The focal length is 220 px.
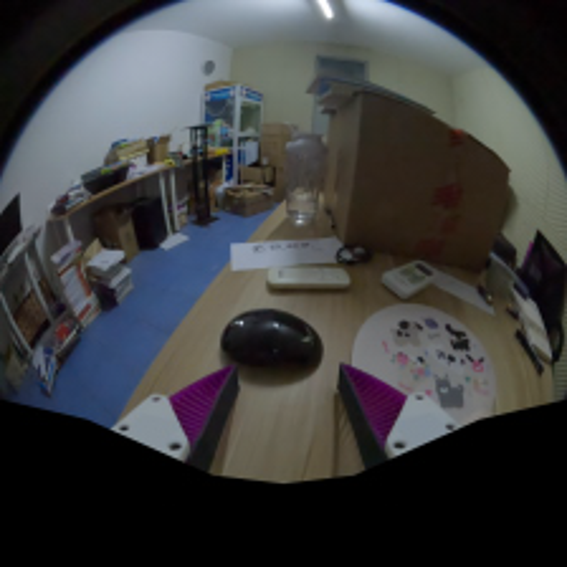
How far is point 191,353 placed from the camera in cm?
21.7

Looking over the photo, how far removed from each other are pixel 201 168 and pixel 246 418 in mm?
2636

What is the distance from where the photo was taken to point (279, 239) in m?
0.444

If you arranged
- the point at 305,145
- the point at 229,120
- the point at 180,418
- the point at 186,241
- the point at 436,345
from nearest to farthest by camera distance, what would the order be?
1. the point at 180,418
2. the point at 436,345
3. the point at 305,145
4. the point at 186,241
5. the point at 229,120

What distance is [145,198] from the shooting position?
178.6 centimetres

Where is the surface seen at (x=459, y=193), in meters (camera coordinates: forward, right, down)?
(0.307, 0.352, -0.179)

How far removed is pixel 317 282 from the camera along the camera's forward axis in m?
0.309

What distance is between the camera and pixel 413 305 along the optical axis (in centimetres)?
29.4

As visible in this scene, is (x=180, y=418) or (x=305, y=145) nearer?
(x=180, y=418)

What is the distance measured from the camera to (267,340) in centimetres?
20.3

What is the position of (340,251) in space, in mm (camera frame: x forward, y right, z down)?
(399, 105, -58)

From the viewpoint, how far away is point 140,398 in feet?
0.530

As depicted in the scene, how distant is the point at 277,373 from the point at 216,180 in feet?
10.181

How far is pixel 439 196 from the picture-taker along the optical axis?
1.062 ft

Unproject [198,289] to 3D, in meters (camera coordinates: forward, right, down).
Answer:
(1.457, -0.589, 0.047)

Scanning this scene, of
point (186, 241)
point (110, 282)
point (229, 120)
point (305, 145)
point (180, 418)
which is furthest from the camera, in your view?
point (229, 120)

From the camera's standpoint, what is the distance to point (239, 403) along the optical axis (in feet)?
0.580

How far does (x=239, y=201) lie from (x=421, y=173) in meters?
2.434

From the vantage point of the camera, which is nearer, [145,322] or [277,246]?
[277,246]

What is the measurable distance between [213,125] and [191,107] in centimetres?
51.8

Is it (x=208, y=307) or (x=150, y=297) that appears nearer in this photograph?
(x=208, y=307)

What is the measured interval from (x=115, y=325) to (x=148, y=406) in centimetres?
146.5

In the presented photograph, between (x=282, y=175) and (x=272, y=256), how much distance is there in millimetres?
2930
